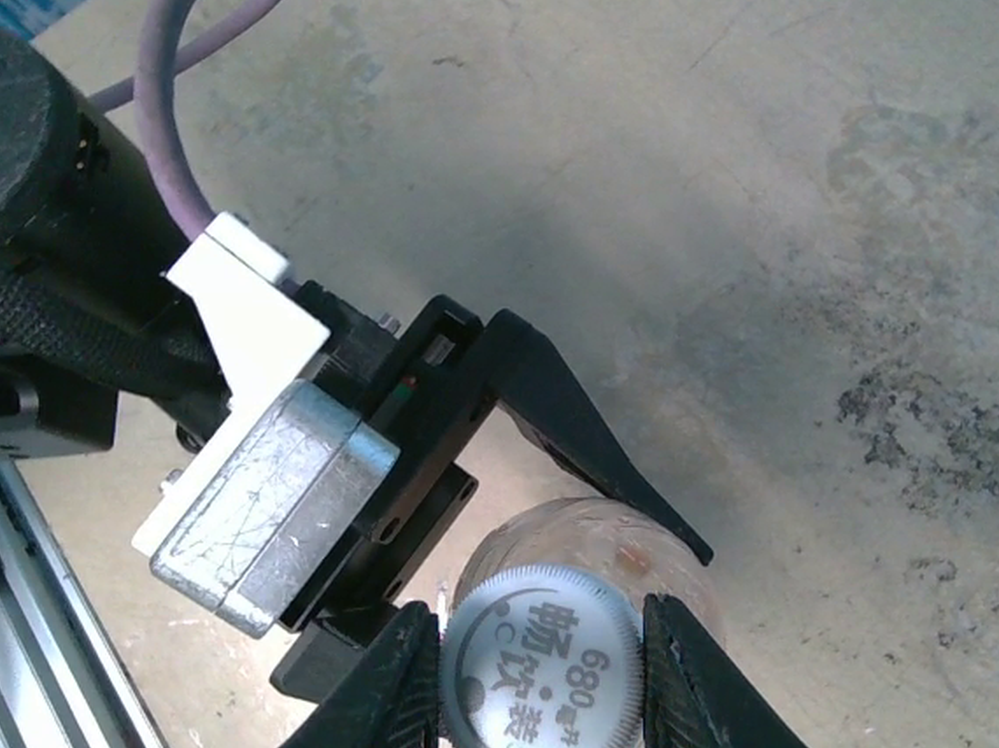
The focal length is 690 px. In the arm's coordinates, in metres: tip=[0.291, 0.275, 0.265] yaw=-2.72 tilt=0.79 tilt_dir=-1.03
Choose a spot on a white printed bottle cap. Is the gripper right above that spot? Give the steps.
White printed bottle cap: at (542, 645)
Going straight down, the gripper lands at: (543, 634)
Gap right in the picture ~ 0.000 m
Gap up in the picture ~ -0.001 m
Picture right, in the arm's axes = (cos(yaw), sin(yaw)) = (cos(-2.72), sin(-2.72)) = (-0.912, -0.409)
Picture up, in the arm's axes = (-sin(yaw), cos(yaw)) = (0.409, -0.912)
Move = gap right * picture right + gap up * picture up = 0.000 * (-0.912, -0.409) + (-0.001) * (0.409, -0.912) = (0.000, 0.001) m
Target = tip + move = (0.291, 0.275) + (0.000, 0.001) = (0.291, 0.276) m
Length of the move = sqrt(0.000**2 + 0.001**2) = 0.001 m
Lined up (within 0.02 m)? 0.001 < 0.02, so yes
